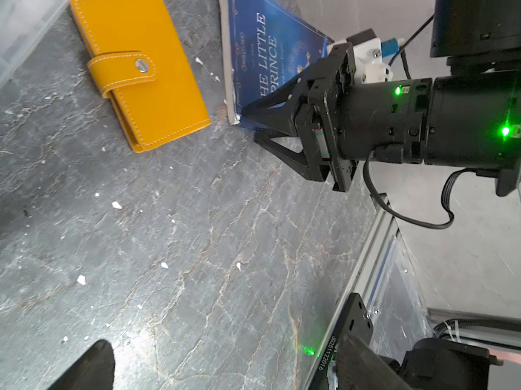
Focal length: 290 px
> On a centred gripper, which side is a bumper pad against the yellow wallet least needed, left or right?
right
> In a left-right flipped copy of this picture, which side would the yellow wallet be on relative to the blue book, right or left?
right
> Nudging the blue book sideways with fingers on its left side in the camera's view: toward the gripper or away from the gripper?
away from the gripper
